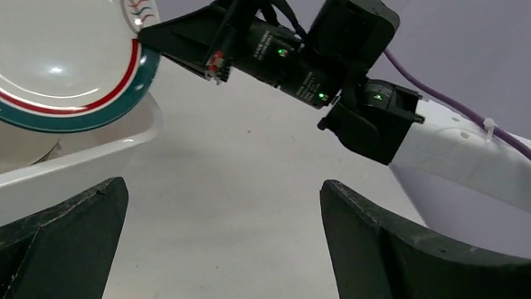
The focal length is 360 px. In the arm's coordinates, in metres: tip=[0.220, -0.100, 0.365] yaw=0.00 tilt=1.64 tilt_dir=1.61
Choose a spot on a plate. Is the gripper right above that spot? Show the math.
Plate: pixel (42, 25)
Going straight down, the gripper lands: below the image
Gap right in the image ≈ -0.137 m
Gap up in the image ≈ 0.211 m
Image right, in the arm's axes = (cos(yaw), sin(yaw)) = (cos(0.00), sin(0.00)) = (1.000, 0.000)
Image up, in the arm's axes = (-sin(yaw), cos(yaw)) = (0.000, 1.000)
Move = gap right × image right + gap up × image up = -0.137 × (1.000, 0.000) + 0.211 × (0.000, 1.000) = (-0.137, 0.211) m
Goal = tip + move = (0.220, -0.100) + (-0.137, 0.211) = (0.083, 0.111) m
Distance to move = √((-0.137)² + 0.211²) = 0.252 m
Lined up (within 0.02 m)? 0.252 ≥ 0.02, so no
